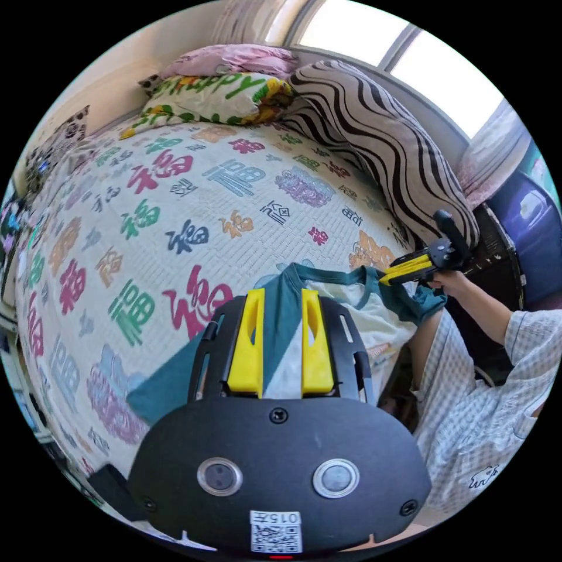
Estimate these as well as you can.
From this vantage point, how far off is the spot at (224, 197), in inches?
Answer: Maybe 13.4in.
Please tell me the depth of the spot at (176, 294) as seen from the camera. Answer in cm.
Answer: 24.7cm from the camera.
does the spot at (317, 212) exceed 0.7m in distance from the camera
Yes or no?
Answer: no
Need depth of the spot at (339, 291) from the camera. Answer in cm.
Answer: Looks like 32.0cm.
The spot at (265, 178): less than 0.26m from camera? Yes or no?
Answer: no
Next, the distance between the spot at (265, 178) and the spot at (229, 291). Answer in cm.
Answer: About 33.9cm.
